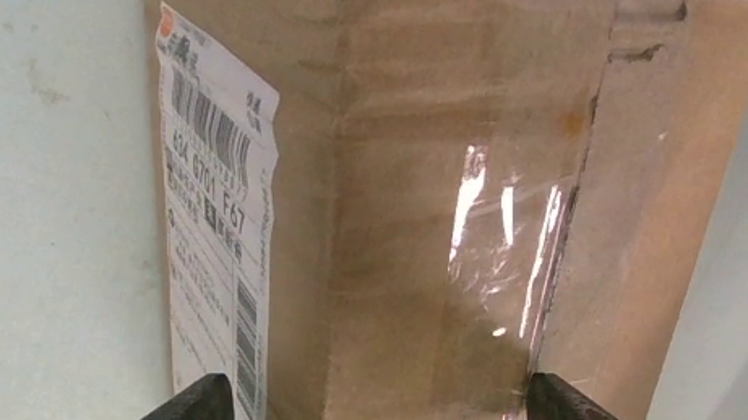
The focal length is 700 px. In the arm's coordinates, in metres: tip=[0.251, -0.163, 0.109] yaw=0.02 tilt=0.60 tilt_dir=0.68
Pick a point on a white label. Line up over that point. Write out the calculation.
White label: pixel (219, 101)
Where the gripper would land: (378, 387)
Offset right in the picture ≈ -0.018 m
Offset up in the picture ≈ 0.056 m
Picture right, in the arm's axes = (cos(yaw), sin(yaw)) = (cos(0.02), sin(0.02)) = (1.000, 0.020)
Picture up, in the arm's axes = (-sin(yaw), cos(yaw)) = (-0.020, 1.000)
Move = offset right × picture right + offset up × picture up = -0.018 × (1.000, 0.020) + 0.056 × (-0.020, 1.000) = (-0.019, 0.056) m
New position = tip + move = (0.251, -0.163) + (-0.019, 0.056) = (0.232, -0.107) m
Distance to move = √((-0.019)² + 0.056²) = 0.059 m
Lined up to begin with (within 0.02 m)? 0.059 ≥ 0.02, so no
